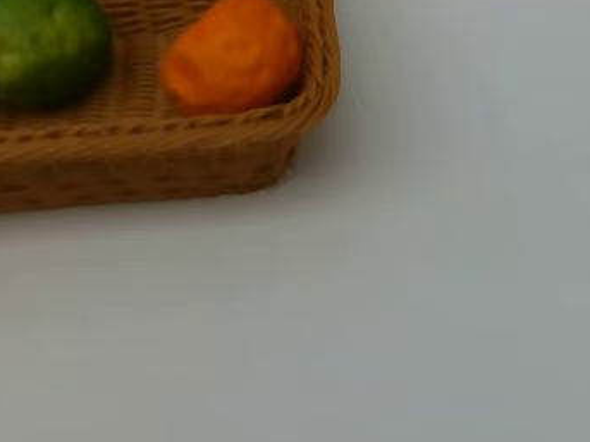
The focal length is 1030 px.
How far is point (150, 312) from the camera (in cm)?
50.1
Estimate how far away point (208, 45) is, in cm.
51.7
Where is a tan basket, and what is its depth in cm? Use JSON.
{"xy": [122, 145], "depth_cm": 48.5}
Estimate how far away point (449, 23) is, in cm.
66.9
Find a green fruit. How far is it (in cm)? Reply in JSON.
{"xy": [35, 49], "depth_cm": 55.2}
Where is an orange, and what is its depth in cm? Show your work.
Pixel: (233, 62)
Opposite edges: (184, 109), (285, 15)
Apparent span = √((285 - 184)² + (109 - 15)²) = 138 px
Physical span ≈ 7.2 cm
Distance from the camera = focal length × physical span / apparent span = 1030 × 7.2 / 138 = 53.7 cm
